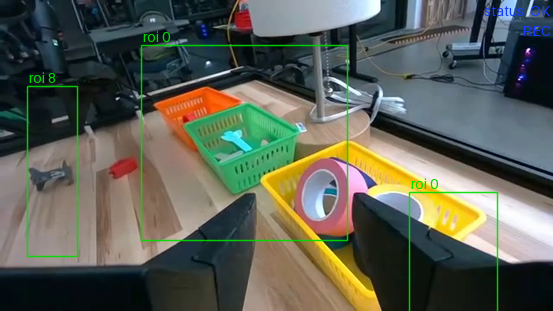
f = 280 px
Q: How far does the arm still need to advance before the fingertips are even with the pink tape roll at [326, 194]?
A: 13.6 cm
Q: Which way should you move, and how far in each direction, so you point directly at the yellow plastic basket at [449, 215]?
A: right: 11.9 cm / down: 6.4 cm
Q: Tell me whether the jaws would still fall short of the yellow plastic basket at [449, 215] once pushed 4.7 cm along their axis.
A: yep
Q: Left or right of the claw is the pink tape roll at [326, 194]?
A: right
